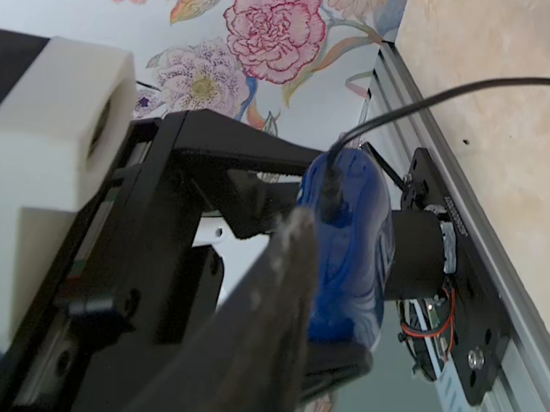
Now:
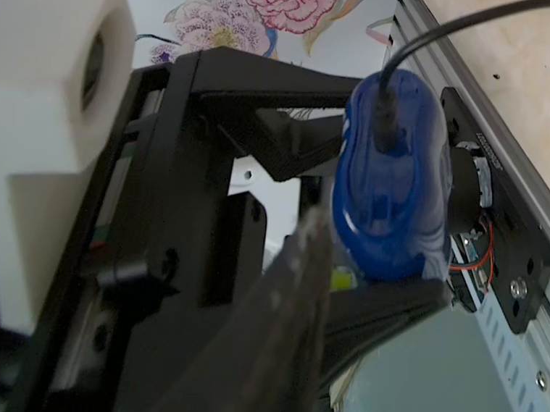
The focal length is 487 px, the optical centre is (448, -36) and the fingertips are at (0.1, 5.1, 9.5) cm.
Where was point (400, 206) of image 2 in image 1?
[332, 274]
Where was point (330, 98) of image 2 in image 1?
[293, 165]
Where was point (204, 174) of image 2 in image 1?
[174, 224]
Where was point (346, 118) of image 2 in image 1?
[301, 187]
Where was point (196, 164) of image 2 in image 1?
[168, 213]
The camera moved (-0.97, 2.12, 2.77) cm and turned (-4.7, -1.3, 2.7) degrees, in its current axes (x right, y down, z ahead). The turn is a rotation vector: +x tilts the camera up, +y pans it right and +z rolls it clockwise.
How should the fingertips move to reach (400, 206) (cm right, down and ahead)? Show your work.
Same point in image 1: (332, 274)
Lens distortion: small, but non-square pixels can throw off triangulation
Depth by eye: about 12.8 cm
Right of the camera: about -1.3 cm
Down from the camera: about 6.0 cm
From the fingertips = (right, down, depth) - fingertips = (-1.3, 6.0, 12.8) - (0.1, 5.1, 9.5) = (-1.4, 0.9, 3.3) cm
Between the fingers? no
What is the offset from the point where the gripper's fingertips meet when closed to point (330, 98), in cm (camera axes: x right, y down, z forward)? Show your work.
Same point in image 1: (293, 165)
Lens distortion: small, but non-square pixels can throw off triangulation
Depth by eye: about 17.4 cm
Right of the camera: about -4.2 cm
Down from the camera: about 4.5 cm
From the fingertips = (right, down, depth) - fingertips = (-4.2, 4.5, 17.4) - (0.1, 5.1, 9.5) = (-4.3, -0.6, 7.9) cm
Between the fingers? no
